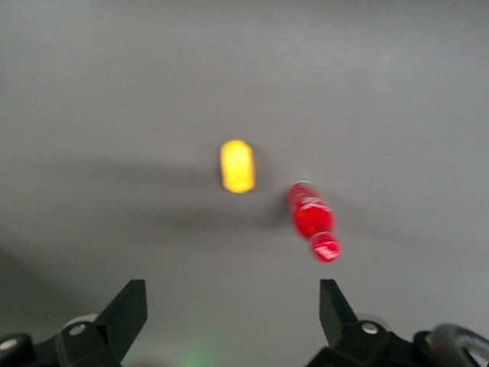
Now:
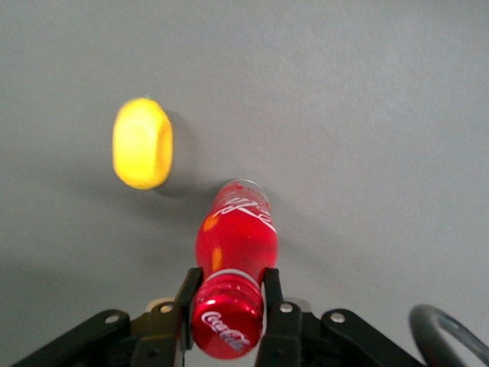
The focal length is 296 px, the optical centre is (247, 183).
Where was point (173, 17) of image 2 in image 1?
[240, 85]
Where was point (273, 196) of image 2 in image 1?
[319, 181]
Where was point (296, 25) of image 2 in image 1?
[316, 74]
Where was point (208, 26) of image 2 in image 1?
[262, 86]
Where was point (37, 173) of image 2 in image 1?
[172, 194]
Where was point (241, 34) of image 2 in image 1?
[283, 87]
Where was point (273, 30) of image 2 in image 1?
[303, 80]
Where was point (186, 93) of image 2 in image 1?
[254, 129]
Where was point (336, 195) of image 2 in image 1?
[359, 174]
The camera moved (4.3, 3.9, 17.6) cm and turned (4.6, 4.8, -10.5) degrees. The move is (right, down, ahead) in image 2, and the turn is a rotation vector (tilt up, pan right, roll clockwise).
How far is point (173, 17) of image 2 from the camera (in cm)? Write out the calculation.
Match in image 1: (240, 85)
Lens distortion: small
With the camera's turn undone = (240, 85) rotated by (-4.6, -4.8, 10.5) degrees = (231, 108)
Parallax in y = 108 - 17 = 91 px
Pixels from centre = 108 - 183 = -75 px
Depth = (focal length × move down - pixels from centre × move ahead) / parallax = (296 × 3.9 - (-75) × 17.6) / 91 = (1154.4 - (-1320)) / 91 = 2474.4 / 91 = 27.2 cm
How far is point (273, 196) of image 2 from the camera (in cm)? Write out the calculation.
Match in image 1: (319, 181)
Lens distortion: small
With the camera's turn undone = (319, 181) rotated by (-4.6, -4.8, 10.5) degrees = (291, 215)
Parallax in y = 215 - 196 = 19 px
Pixels from centre = 215 - 183 = 32 px
Depth = (focal length × move down - pixels from centre × move ahead) / parallax = (296 × 3.9 - 32 × 17.6) / 19 = (1154.4 - 563.2) / 19 = 591.2 / 19 = 31.1 cm
